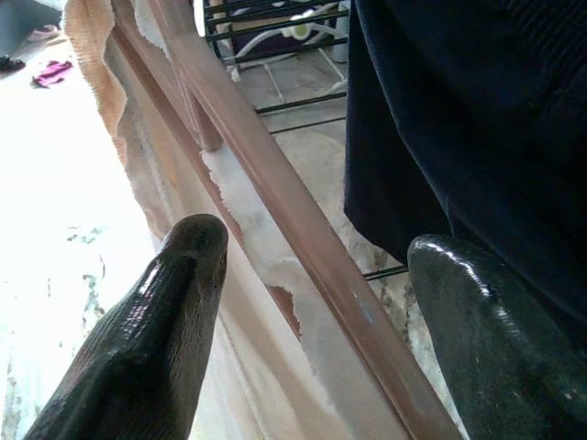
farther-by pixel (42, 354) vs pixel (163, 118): 66.5cm.
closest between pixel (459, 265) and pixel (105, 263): Pixel (459, 265).
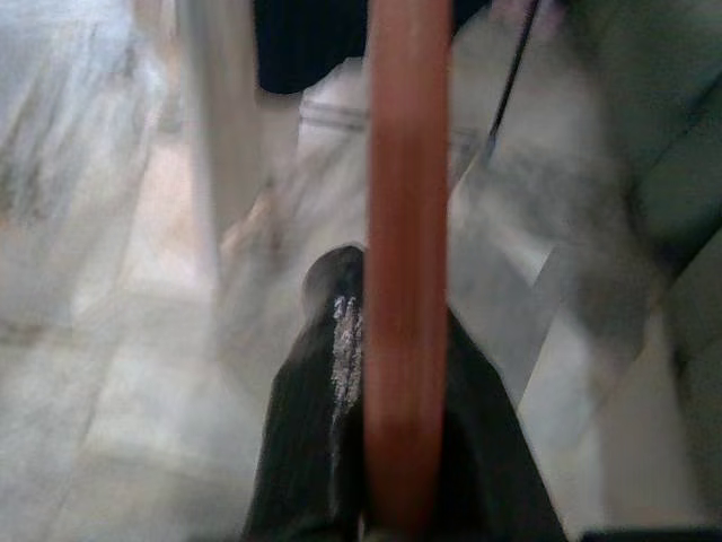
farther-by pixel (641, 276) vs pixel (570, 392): 14.7cm.
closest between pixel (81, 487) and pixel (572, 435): Pixel (81, 487).
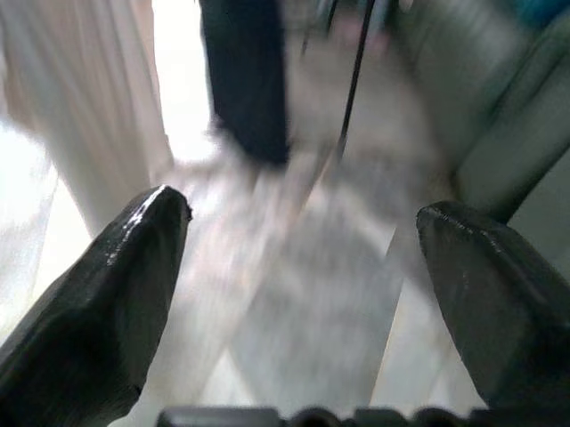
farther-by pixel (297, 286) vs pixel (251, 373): 12.4cm.
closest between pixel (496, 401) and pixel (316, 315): Pixel (496, 401).
